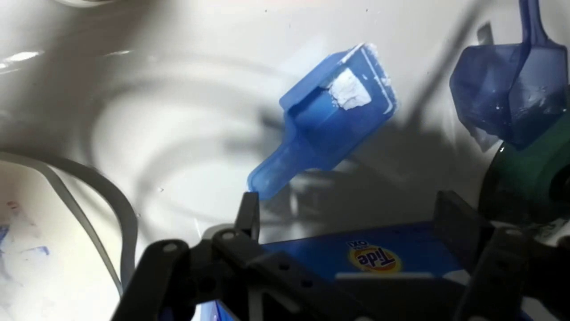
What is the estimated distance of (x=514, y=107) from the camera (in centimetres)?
26.5

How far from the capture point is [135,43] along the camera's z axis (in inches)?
8.10

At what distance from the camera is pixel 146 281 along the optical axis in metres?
0.092

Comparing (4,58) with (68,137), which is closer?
(4,58)

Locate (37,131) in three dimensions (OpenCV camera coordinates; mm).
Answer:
(-156, -20, 204)

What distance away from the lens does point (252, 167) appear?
0.880 ft

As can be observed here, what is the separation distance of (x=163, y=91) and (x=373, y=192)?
0.711 feet

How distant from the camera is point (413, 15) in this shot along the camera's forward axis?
0.889ft

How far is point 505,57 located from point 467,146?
115mm

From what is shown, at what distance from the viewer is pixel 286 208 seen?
0.968 feet

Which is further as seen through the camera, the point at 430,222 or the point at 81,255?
the point at 430,222

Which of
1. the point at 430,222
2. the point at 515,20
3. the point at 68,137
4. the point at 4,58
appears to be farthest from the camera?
the point at 430,222

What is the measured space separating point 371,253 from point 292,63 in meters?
0.174

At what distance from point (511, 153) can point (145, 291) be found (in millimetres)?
421

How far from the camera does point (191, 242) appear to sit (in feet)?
0.892

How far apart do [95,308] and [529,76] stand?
15.00 inches

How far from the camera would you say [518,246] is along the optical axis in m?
0.107

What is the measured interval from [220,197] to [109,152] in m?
0.087

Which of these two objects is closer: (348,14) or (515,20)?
(348,14)

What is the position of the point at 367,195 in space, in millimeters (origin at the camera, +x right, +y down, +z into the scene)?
(80, 32, 326)

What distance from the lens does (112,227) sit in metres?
0.226

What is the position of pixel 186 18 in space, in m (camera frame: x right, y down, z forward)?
(-0.065, -0.093, 0.211)

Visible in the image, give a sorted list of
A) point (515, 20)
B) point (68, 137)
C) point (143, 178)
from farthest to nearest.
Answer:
point (515, 20)
point (143, 178)
point (68, 137)
